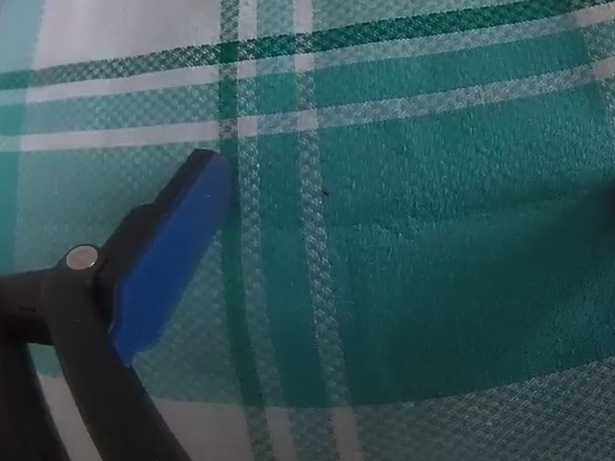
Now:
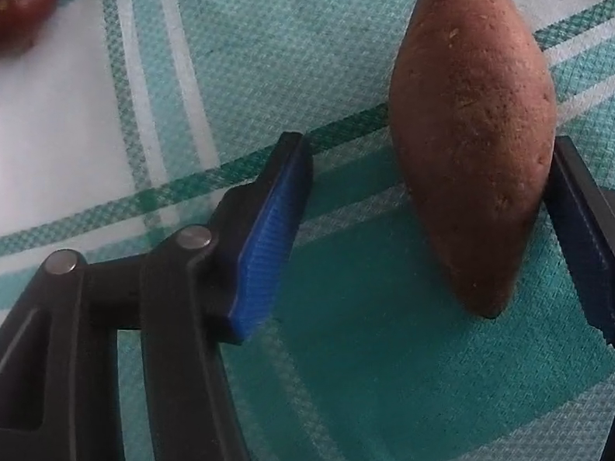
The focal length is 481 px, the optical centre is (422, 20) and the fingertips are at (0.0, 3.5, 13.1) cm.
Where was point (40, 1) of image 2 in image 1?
out of view
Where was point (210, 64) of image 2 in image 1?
out of view
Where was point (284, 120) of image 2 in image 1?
[388, 2]
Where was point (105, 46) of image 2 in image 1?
out of view
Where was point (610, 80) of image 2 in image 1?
out of view
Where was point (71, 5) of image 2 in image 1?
out of view
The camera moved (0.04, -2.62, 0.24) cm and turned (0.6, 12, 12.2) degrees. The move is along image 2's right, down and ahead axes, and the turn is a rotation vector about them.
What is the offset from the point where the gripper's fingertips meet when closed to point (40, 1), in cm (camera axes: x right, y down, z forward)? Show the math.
In image 1: out of view, so can't triangulate
Estimated depth ≈ 12.0 cm
Right of the camera ≈ -12.4 cm
Down from the camera ≈ -0.6 cm
From the fingertips = (right, down, depth) − fingertips = (-12.4, -0.6, 12.0) − (0.0, 3.5, 13.1) = (-12.4, -4.1, -1.1) cm
If I closed now, would that point be between the fingertips? no
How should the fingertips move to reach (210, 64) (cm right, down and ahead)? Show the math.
In image 1: out of view, so can't triangulate
Estimated depth ≈ 13.3 cm
Right of the camera ≈ -6.3 cm
Down from the camera ≈ 1.3 cm
From the fingertips = (right, down, depth) − fingertips = (-6.3, 1.3, 13.3) − (0.0, 3.5, 13.1) = (-6.3, -2.2, 0.2) cm
If I closed now, would that point be between the fingertips? no
